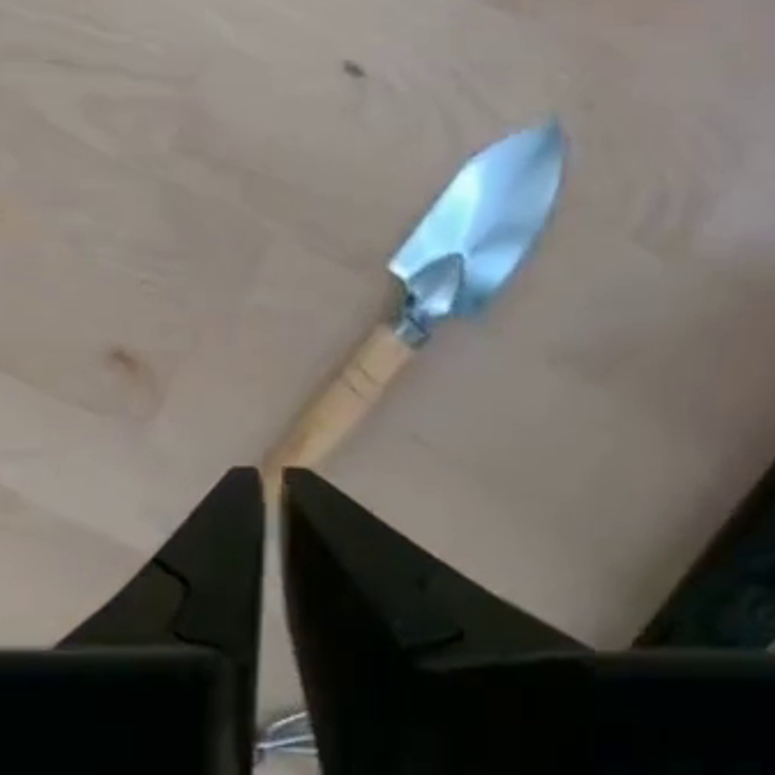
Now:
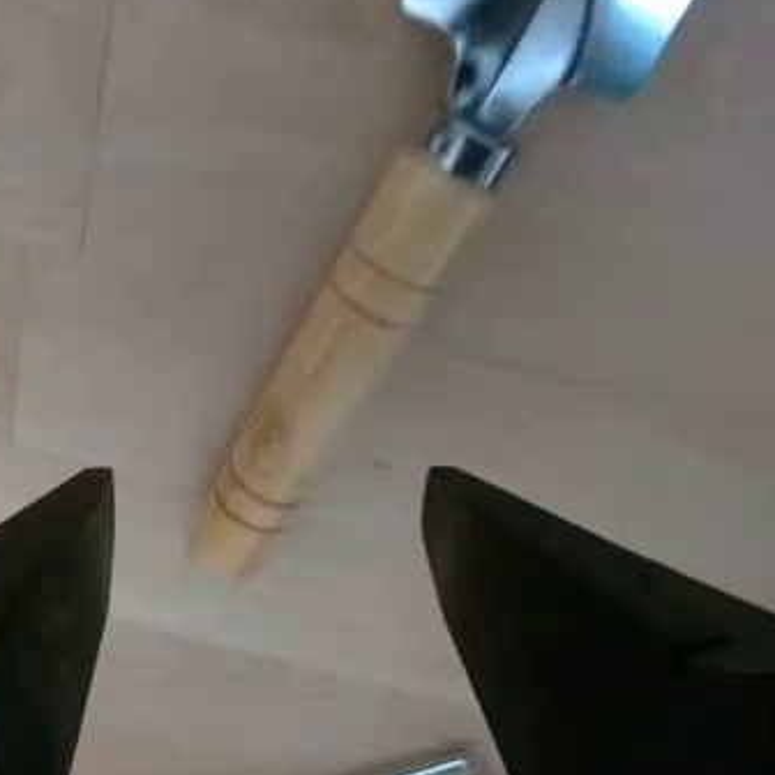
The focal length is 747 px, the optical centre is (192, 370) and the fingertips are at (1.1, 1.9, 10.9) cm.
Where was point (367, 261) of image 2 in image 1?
[361, 369]
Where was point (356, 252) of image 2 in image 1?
[356, 364]
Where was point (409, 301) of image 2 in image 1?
[373, 389]
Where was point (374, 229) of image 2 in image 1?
[364, 354]
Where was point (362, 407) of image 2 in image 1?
[344, 442]
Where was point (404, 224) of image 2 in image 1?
[376, 355]
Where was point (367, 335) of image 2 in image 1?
[352, 402]
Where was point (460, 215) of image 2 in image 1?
[399, 356]
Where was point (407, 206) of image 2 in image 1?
[379, 347]
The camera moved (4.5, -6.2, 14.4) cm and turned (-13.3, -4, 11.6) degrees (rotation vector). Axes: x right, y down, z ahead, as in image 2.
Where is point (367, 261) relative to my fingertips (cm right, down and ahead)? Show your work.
Same point in image 1: (361, 369)
Lens distortion: small
Corrected for the turn = (361, 369) rotated by (13.3, 4, -11.6) degrees = (401, 150)
Shift in y = 150 − 261 = -111 px
Pixels from centre = 150 − 370 = -220 px
Depth = (focal length × move down − pixels from centre × move ahead) / shift = (747 × (-6.2) − (-220) × 14.4) / (-111) = (-4631.4 − (-3168)) / (-111) = -1463.4 / (-111) = 13.2 cm
Right of the camera = (x − centre x) × depth / focal length = (367 − 192) × 13.2 / 747 = 3.1 cm
Down from the camera = (y − centre y) × depth / focal length = (261 − 370) × 13.2 / 747 = -1.9 cm
Offset = (right, down, depth) − fingertips = (3.1, -1.9, 13.2) − (1.1, 1.9, 10.9) = (2.0, -3.8, 2.3) cm
Would the fingertips close on that exact spot? no
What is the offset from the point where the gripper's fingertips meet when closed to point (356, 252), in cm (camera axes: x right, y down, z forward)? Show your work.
Same point in image 1: (356, 364)
Lens distortion: small
Corrected for the turn = (356, 364) rotated by (13.3, 4, -11.6) degrees = (395, 146)
Shift in y = 146 − 252 = -106 px
Pixels from centre = 146 − 370 = -224 px
Depth = (focal length × move down − pixels from centre × move ahead) / shift = (747 × (-6.2) − (-224) × 14.4) / (-106) = (-4631.4 − (-3225.6)) / (-106) = -1405.8 / (-106) = 13.3 cm
Right of the camera = (x − centre x) × depth / focal length = (356 − 192) × 13.3 / 747 = 2.9 cm
Down from the camera = (y − centre y) × depth / focal length = (252 − 370) × 13.3 / 747 = -2.1 cm
Offset = (right, down, depth) − fingertips = (2.9, -2.1, 13.3) − (1.1, 1.9, 10.9) = (1.8, -4.0, 2.4) cm
Would the fingertips close on that exact spot? no
